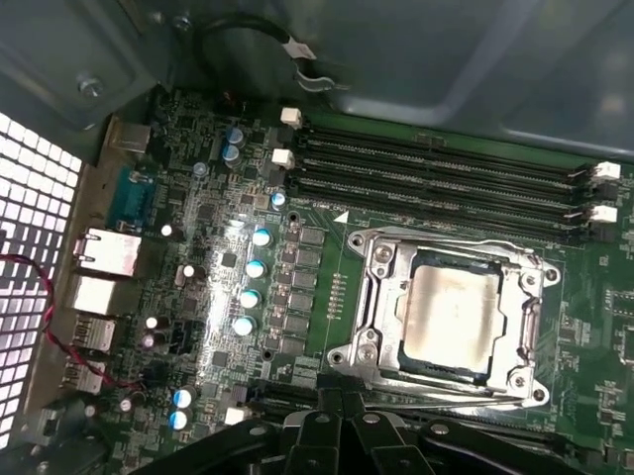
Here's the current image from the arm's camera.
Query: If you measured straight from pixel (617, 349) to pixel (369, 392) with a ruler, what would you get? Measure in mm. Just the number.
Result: 121
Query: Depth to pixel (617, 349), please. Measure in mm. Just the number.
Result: 185
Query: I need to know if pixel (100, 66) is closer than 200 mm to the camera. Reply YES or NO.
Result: YES
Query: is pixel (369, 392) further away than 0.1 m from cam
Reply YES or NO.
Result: YES
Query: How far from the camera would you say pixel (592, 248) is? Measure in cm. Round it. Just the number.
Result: 19
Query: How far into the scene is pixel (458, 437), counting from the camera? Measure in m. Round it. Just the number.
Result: 0.10
